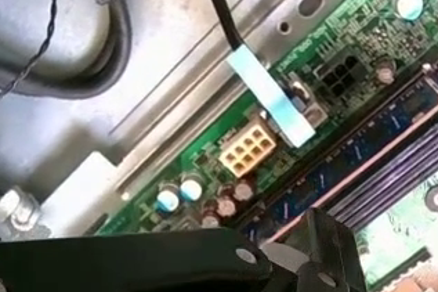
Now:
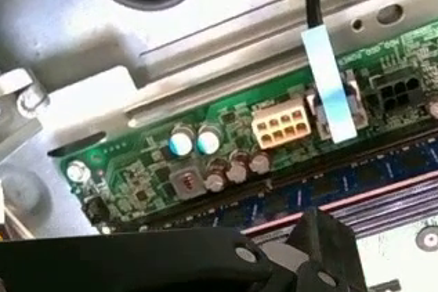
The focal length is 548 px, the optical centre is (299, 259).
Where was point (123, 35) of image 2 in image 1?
[88, 123]
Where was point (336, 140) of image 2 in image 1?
[300, 143]
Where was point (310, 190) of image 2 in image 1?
[295, 198]
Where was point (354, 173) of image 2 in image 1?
[329, 167]
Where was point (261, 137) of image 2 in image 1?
[234, 167]
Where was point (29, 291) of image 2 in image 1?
on the gripper
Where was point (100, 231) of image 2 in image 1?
out of view
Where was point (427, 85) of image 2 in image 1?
[371, 55]
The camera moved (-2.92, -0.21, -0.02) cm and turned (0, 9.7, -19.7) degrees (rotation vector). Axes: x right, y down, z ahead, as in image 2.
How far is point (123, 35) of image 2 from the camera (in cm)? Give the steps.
Match in image 1: (88, 123)
Lens distortion: small
With the camera's turn undone = (88, 123) rotated by (0, -9.7, 19.7) degrees = (40, 28)
Parallax in x = 40 − 123 = -83 px
Pixels from centre = 40 − 299 = -259 px
Depth = (focal length × move right − pixels from centre × move ahead) ÷ parallax = (548 × (-2.92) − (-259) × (-0.02)) ÷ (-83) = (-1600.16 − 5.18) ÷ (-83) = -1605.34 ÷ (-83) = 19.3 cm
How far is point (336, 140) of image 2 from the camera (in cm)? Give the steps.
Match in image 1: (300, 143)
Lens distortion: small
With the camera's turn undone = (300, 143) rotated by (0, -9.7, 19.7) degrees = (248, 133)
Parallax in x = 248 − 336 = -88 px
Pixels from centre = 248 − 299 = -51 px
Depth = (focal length × move right − pixels from centre × move ahead) ÷ parallax = (548 × (-2.92) − (-51) × (-0.02)) ÷ (-88) = (-1600.16 − 1.02) ÷ (-88) = -1601.18 ÷ (-88) = 18.2 cm
